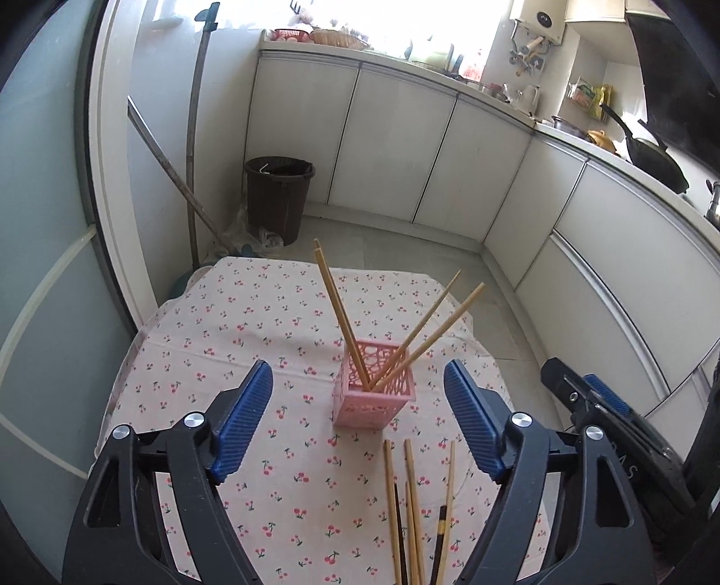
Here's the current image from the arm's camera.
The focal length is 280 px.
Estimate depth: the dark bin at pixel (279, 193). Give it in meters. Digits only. 0.851
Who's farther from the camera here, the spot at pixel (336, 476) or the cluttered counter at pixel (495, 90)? cluttered counter at pixel (495, 90)
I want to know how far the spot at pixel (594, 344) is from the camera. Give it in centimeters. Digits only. 59.7
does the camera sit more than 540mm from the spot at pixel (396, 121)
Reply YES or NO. YES.
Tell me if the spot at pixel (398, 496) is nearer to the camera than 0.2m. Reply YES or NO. NO.
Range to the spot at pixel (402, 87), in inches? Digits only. 32.9
